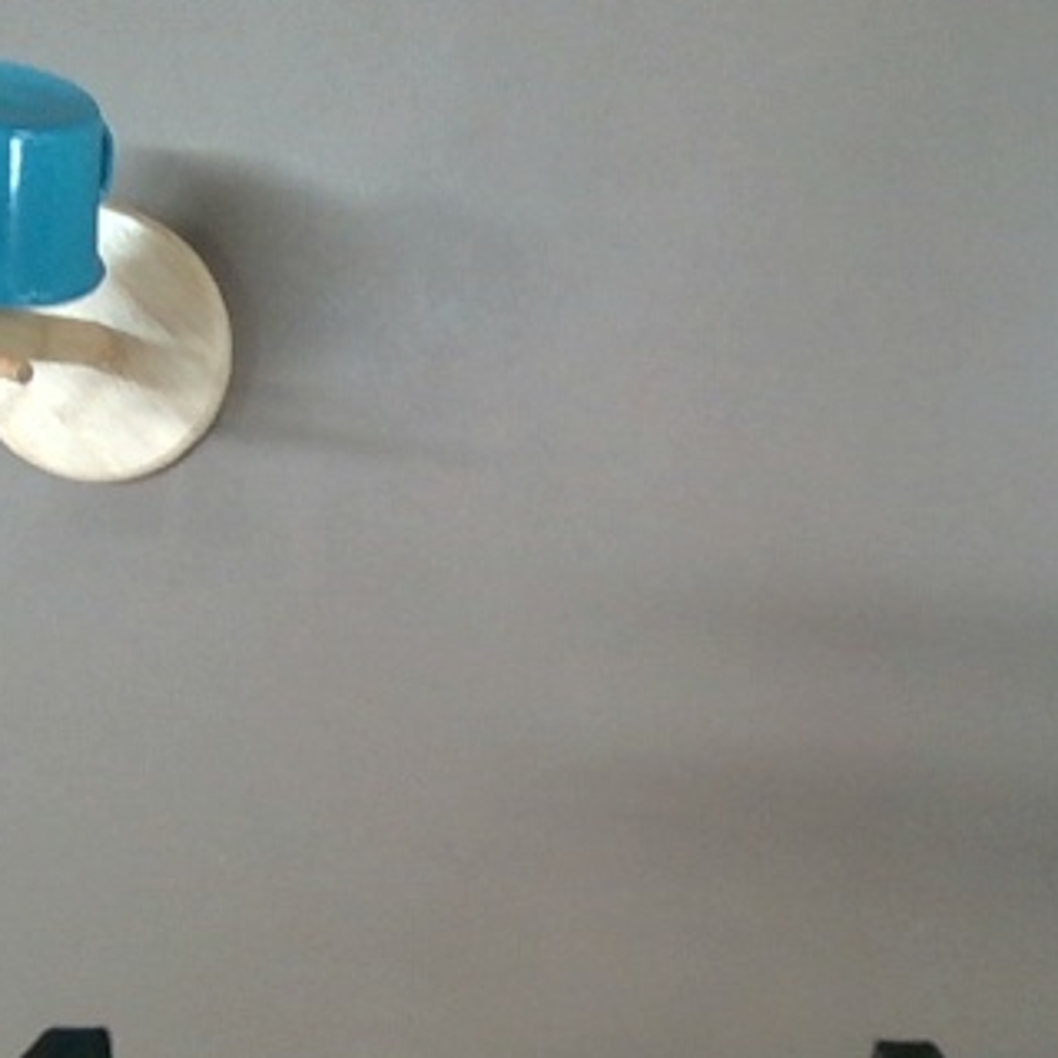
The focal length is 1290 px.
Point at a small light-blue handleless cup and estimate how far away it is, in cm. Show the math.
Pixel: (14, 184)
Opposite edges: (3, 303), (34, 66)
Size in pixels = √((34 − 3)² + (303 − 66)²) = 239 px
Real size ≈ 8.9 cm
Distance = focal length × real size / size in pixels = 1290 × 8.9 / 239 = 48.0 cm
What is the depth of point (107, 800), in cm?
66.3
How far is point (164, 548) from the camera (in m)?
0.640
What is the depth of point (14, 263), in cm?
47.8
